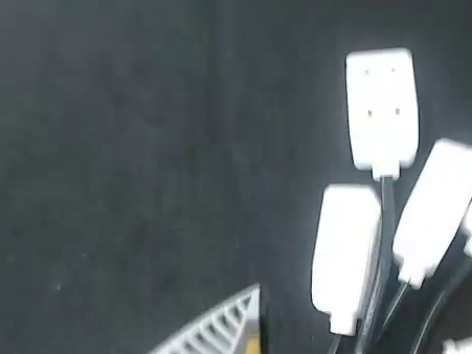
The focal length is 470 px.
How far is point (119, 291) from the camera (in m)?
0.23
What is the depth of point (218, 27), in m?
0.25
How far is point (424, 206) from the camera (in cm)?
18.4
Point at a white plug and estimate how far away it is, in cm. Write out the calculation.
Position in the image: (379, 75)
Edges: (378, 50), (387, 175)
Size in the image = √((387 − 378)² + (175 − 50)²) = 125 px
Actual size ≈ 5.6 cm
Distance from the camera = focal length × actual size ÷ size in the image = 470 × 5.6 ÷ 125 = 21.1 cm
